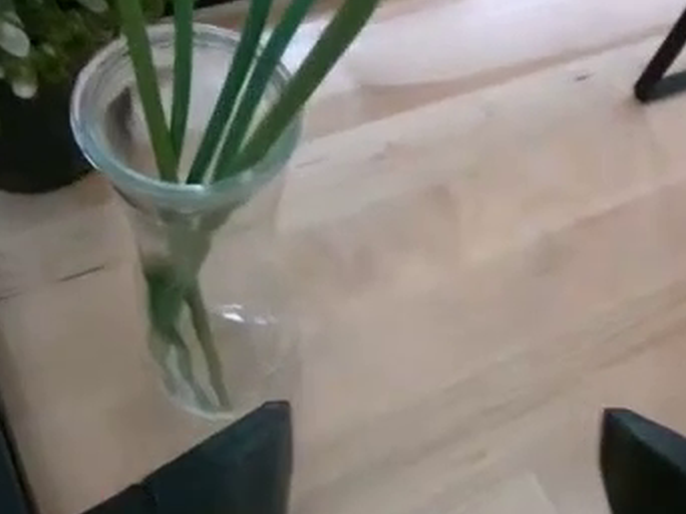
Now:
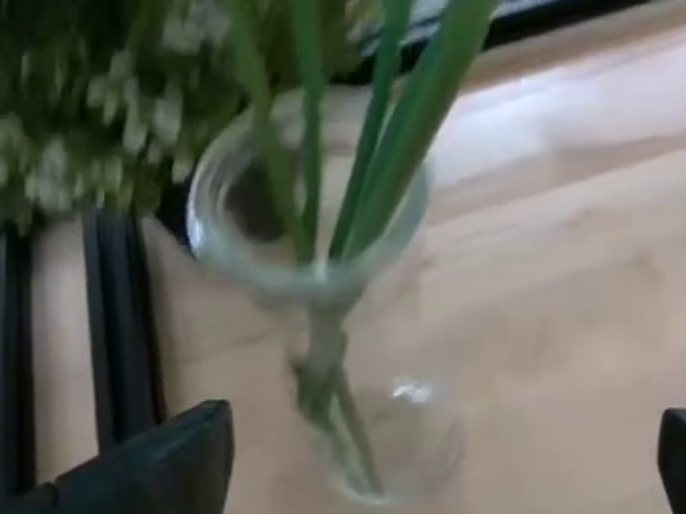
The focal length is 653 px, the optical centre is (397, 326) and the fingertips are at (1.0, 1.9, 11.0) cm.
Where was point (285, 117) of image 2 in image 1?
[154, 39]
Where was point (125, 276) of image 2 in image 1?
out of view
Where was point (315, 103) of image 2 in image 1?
[188, 27]
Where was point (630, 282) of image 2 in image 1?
[430, 208]
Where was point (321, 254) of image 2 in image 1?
[183, 175]
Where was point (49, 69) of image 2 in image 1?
out of view
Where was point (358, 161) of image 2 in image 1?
[226, 88]
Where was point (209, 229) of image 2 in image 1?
[94, 142]
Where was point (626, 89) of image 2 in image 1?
[414, 36]
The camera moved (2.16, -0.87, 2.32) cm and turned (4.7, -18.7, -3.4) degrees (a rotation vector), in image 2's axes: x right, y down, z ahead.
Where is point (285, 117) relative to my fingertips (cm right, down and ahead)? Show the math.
Match in image 1: (154, 39)
Lens distortion: small
Corrected for the turn = (154, 39) rotated by (-4.7, 18.7, 3.4) degrees = (395, 109)
Disparity in x = 395 - 285 = 110 px
Pixels from centre = 395 - 397 = -2 px
Depth = (focal length * move right - pixels from centre * move ahead) / disparity = (653 * 2.16 - (-2) * 2.32) / 110 = (1410.48 - (-4.64)) / 110 = 1415.12 / 110 = 12.9 cm
Right of the camera = (x - centre x) * depth / focal length = (285 - 397) * 12.9 / 653 = -2.2 cm
Down from the camera = (y - centre y) * depth / focal length = (117 - 326) * 12.9 / 653 = -4.1 cm
Offset = (right, down, depth) - fingertips = (-2.2, -4.1, 12.9) - (1.0, 1.9, 11.0) = (-3.2, -6.0, 1.9) cm
Between the fingers? no
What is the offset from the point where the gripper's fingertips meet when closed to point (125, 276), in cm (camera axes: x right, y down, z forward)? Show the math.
Match in image 1: out of view, so can't triangulate
Depth by eye: about 27.9 cm
Right of the camera = (x - centre x) * depth / focal length = (125 - 397) * 27.9 / 653 = -11.6 cm
Down from the camera = (y - centre y) * depth / focal length = (276 - 326) * 27.9 / 653 = -2.1 cm
Offset = (right, down, depth) - fingertips = (-11.6, -2.1, 27.9) - (1.0, 1.9, 11.0) = (-12.6, -4.0, 16.9) cm
Between the fingers? no
